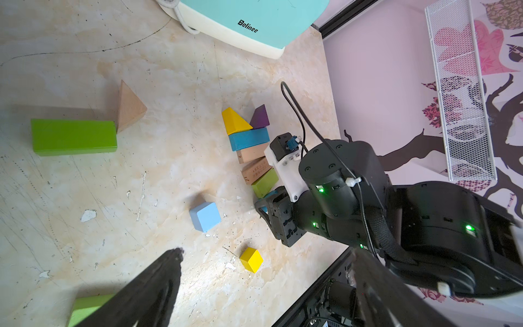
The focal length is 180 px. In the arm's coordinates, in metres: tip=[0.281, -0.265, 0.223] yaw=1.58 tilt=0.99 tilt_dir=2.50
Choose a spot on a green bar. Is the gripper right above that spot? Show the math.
Green bar: at (60, 138)
Where the gripper would land: (159, 229)
Gap right in the picture ≈ -0.104 m
Gap up in the picture ≈ 0.087 m
Picture right, in the arm's axes = (cos(yaw), sin(yaw)) = (cos(1.58), sin(1.58)) = (-0.009, 1.000)
Picture up, in the arm's axes = (-sin(yaw), cos(yaw)) = (-1.000, -0.009)
Move = gap right * picture right + gap up * picture up = -0.104 * (-0.009, 1.000) + 0.087 * (-1.000, -0.009) = (-0.086, -0.105) m
New position = tip + move = (0.281, -0.265) + (-0.086, -0.105) = (0.195, -0.370) m
Distance to move = sqrt((-0.086)^2 + (-0.105)^2) = 0.136 m
Lined up (within 0.02 m)? 0.136 >= 0.02, so no
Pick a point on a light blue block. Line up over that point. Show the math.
Light blue block: at (206, 218)
Where the gripper would land: (159, 229)
Gap right in the picture ≈ 0.051 m
Gap up in the picture ≈ 0.012 m
Picture right, in the arm's axes = (cos(yaw), sin(yaw)) = (cos(1.58), sin(1.58)) = (-0.009, 1.000)
Picture up, in the arm's axes = (-sin(yaw), cos(yaw)) = (-1.000, -0.009)
Move = gap right * picture right + gap up * picture up = 0.051 * (-0.009, 1.000) + 0.012 * (-1.000, -0.009) = (-0.012, 0.051) m
New position = tip + move = (0.281, -0.265) + (-0.012, 0.051) = (0.269, -0.214) m
Distance to move = sqrt((-0.012)^2 + 0.051^2) = 0.052 m
Already lined up (within 0.02 m)? 0.052 >= 0.02, so no
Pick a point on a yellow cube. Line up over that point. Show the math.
Yellow cube: at (251, 259)
Where the gripper would land: (159, 229)
Gap right in the picture ≈ 0.142 m
Gap up in the picture ≈ -0.053 m
Picture right, in the arm's axes = (cos(yaw), sin(yaw)) = (cos(1.58), sin(1.58)) = (-0.009, 1.000)
Picture up, in the arm's axes = (-sin(yaw), cos(yaw)) = (-1.000, -0.009)
Move = gap right * picture right + gap up * picture up = 0.142 * (-0.009, 1.000) + (-0.053) * (-1.000, -0.009) = (0.052, 0.142) m
New position = tip + move = (0.281, -0.265) + (0.052, 0.142) = (0.333, -0.123) m
Distance to move = sqrt(0.052^2 + 0.142^2) = 0.151 m
Already lined up (within 0.02 m)? 0.151 >= 0.02, so no
